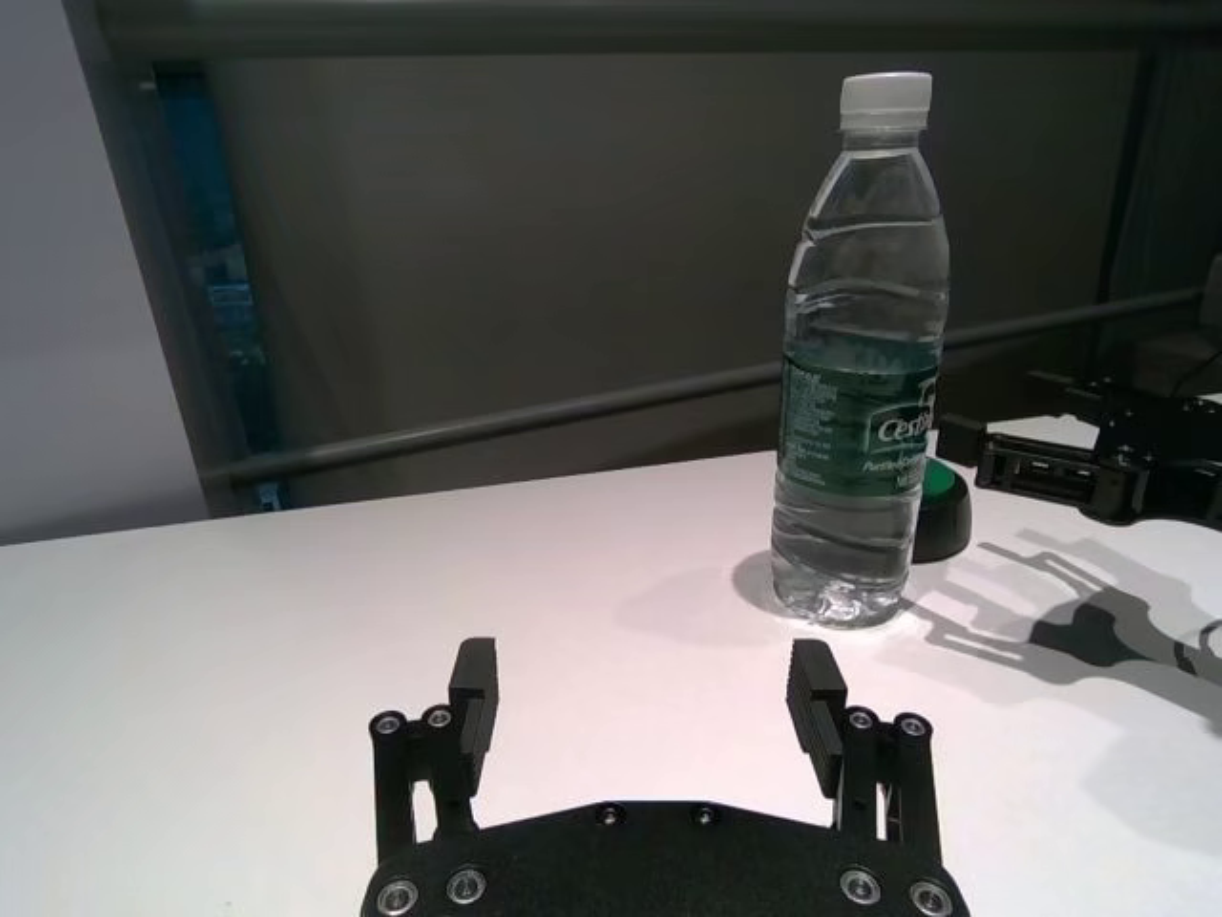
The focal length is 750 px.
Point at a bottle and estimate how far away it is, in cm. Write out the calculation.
Pixel: (871, 258)
Edges: (841, 625), (884, 73)
Size in pixels = √((884 - 841)² + (625 - 73)²) = 554 px
True size ≈ 21.5 cm
Depth = focal length × true size / size in pixels = 750 × 21.5 / 554 = 29.1 cm
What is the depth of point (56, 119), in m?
0.39
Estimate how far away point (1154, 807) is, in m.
0.24
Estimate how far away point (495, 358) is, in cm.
91.2
